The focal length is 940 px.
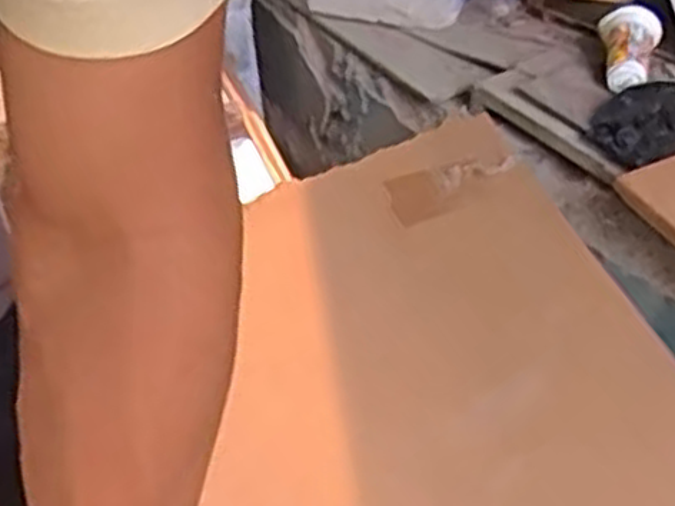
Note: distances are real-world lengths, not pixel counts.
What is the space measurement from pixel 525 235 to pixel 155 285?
0.572m

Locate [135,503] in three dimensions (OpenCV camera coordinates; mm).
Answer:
(-71, 90, 355)

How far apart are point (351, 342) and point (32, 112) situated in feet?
1.312

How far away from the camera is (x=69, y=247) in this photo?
32.3cm

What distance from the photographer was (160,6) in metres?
0.281

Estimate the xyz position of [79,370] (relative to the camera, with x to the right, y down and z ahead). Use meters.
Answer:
(-0.087, 0.040, 0.340)

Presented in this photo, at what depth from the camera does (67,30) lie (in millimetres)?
272

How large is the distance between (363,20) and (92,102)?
983mm

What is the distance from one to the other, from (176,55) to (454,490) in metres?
0.428

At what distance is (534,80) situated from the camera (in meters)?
1.073

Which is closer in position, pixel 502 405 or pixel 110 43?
pixel 110 43

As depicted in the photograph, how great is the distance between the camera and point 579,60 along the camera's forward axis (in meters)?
1.117

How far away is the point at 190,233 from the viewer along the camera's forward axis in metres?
0.324

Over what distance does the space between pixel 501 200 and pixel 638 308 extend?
0.616ft

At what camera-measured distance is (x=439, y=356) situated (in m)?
0.701

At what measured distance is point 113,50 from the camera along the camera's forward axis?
0.280 meters

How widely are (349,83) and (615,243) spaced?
0.463 m

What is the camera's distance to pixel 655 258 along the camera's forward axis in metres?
0.908

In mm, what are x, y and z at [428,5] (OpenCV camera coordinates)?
(120, -319, 1202)
